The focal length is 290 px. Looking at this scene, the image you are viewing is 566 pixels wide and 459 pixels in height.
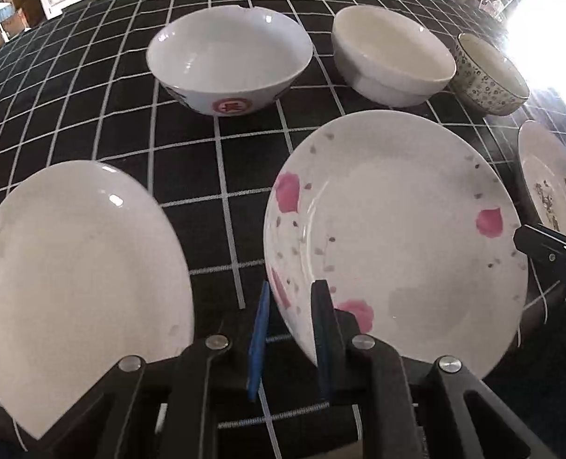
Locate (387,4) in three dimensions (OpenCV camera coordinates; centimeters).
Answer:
(16.0, -34.3, 31.5)

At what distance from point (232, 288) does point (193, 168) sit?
8.6 cm

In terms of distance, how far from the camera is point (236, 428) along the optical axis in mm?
134

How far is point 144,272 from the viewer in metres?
0.149

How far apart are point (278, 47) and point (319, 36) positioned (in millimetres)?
104

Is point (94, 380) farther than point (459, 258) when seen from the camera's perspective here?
No

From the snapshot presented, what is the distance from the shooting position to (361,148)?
0.180 m

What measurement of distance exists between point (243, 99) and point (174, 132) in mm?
72

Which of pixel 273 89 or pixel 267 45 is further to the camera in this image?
pixel 267 45

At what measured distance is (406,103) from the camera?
0.199 m

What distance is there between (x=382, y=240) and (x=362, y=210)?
0.023 m

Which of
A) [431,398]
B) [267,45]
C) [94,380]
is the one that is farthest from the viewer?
[267,45]

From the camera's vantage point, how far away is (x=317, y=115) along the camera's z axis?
21.4 centimetres

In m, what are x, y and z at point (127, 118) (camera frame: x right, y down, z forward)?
(-0.128, -0.089, 0.197)

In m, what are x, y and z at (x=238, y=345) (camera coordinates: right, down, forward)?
(-0.013, 0.035, 0.080)

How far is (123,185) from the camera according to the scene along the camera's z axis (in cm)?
14.1

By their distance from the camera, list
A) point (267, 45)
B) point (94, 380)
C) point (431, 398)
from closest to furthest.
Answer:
point (431, 398) < point (94, 380) < point (267, 45)

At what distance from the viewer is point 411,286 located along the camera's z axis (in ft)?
0.550

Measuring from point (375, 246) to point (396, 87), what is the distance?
118 millimetres

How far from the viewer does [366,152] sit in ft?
0.597

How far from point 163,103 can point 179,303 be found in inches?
6.46

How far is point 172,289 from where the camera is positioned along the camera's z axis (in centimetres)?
14.0

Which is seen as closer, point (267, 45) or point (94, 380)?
point (94, 380)
